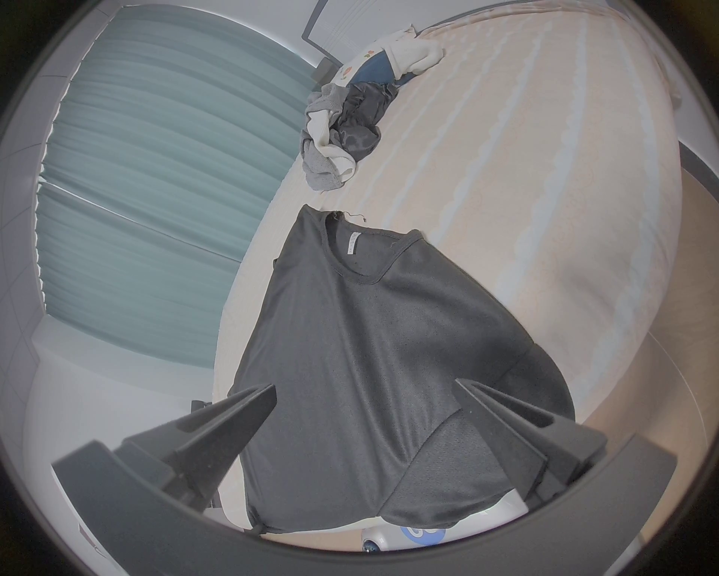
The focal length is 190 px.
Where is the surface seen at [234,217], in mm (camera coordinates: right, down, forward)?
(-1004, -568, 1351)

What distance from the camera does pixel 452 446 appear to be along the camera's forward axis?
0.09m

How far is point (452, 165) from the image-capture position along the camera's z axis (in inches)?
6.75

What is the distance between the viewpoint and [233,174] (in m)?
1.17

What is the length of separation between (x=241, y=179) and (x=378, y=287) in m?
1.60

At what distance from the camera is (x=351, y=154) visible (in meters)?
0.33

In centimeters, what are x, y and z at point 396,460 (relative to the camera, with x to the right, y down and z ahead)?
(2.9, 13.0, 11.6)

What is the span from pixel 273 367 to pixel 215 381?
921 mm

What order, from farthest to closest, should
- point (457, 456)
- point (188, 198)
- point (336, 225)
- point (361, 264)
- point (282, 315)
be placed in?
point (188, 198)
point (282, 315)
point (336, 225)
point (361, 264)
point (457, 456)

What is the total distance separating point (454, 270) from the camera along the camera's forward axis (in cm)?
14.0

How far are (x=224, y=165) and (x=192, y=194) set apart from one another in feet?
1.09

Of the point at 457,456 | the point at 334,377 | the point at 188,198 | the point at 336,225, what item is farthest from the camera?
the point at 188,198

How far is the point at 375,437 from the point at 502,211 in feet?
0.68

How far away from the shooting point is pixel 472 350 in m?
0.11

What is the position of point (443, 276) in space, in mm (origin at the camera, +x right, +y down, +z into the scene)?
(66, -9, 146)

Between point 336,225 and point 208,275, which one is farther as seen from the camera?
point 208,275

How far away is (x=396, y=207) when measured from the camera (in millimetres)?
219

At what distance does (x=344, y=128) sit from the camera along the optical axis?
0.31 meters

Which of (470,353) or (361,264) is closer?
(470,353)

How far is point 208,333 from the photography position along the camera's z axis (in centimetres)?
179.3

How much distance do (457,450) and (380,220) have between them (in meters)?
0.23

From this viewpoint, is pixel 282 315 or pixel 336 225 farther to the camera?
pixel 282 315

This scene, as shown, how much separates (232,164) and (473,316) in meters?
1.71
